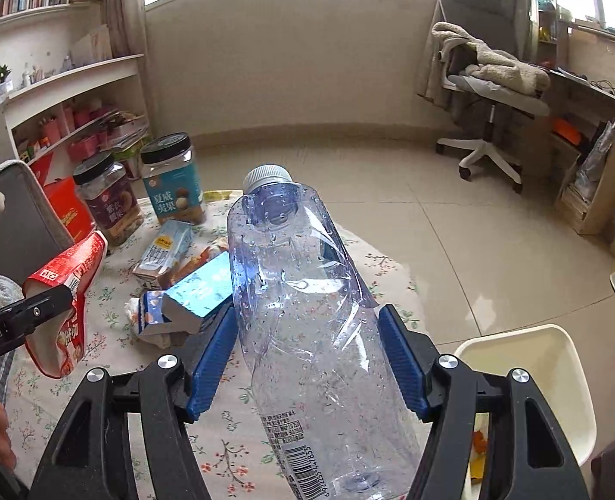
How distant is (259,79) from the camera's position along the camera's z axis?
1.29m

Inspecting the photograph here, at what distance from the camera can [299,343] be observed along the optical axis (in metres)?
0.10

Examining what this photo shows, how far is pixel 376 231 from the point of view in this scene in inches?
33.31

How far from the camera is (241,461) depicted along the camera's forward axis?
182mm

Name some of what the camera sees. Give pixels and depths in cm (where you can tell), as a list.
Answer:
- office chair (491, 91): 75.3 cm
- milk carton (163, 254): 36.0 cm
- blue box (199, 291): 26.7 cm
- cream bin (538, 376)
- noodle cup (72, 260)

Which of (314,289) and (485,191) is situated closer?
(314,289)

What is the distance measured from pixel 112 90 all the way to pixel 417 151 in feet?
6.27

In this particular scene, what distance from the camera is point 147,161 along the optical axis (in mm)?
359

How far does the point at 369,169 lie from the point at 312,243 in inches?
45.27

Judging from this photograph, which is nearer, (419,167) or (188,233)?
(188,233)

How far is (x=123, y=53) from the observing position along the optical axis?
96.2 centimetres

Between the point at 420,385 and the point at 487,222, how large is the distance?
103.1cm

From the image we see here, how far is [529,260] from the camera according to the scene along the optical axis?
0.69 meters

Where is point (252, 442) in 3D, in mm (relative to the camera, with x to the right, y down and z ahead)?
(-52, 181, 199)

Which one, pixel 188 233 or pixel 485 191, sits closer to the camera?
pixel 188 233

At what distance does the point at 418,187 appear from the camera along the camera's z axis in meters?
1.05

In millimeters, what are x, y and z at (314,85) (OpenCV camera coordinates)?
(39, -943, 1321)

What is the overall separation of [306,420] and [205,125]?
1.74 m
